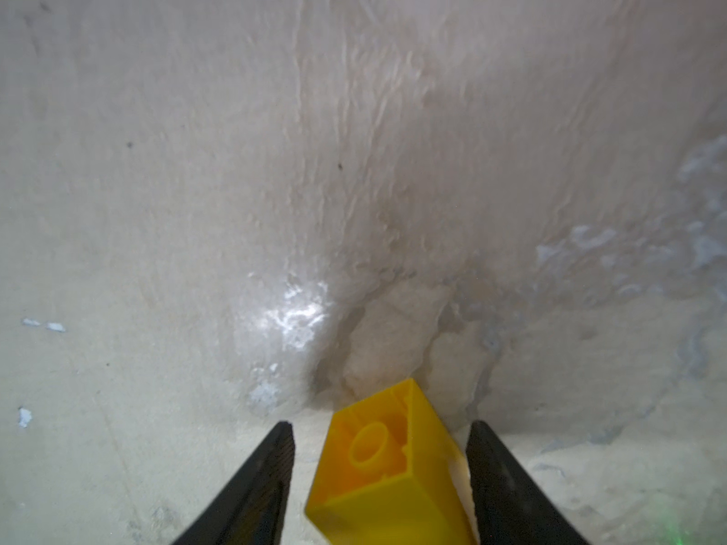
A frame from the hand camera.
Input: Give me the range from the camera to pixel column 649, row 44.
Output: Around 0.061 meters.
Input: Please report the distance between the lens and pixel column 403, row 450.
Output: Around 0.082 meters.
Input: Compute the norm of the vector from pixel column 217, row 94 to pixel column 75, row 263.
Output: Around 0.072 meters.
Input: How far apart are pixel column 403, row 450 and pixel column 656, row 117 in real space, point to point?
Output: Around 0.096 meters.
